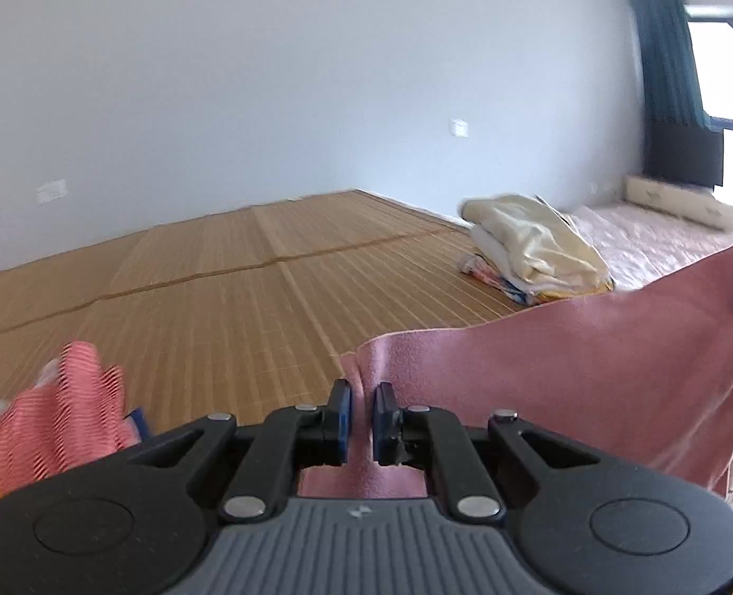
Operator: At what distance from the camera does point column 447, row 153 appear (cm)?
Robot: 198.1 centimeters or so.
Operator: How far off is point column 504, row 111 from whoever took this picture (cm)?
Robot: Close to 201.0 centimeters.
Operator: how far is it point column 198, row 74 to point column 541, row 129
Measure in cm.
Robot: Roughly 196.3 centimeters in a straight line.
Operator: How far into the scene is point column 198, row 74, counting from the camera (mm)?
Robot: The depth is 1420 millimeters.
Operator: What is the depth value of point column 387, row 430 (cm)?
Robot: It's 10.3 centimeters away.
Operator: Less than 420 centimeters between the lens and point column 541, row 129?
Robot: Yes.
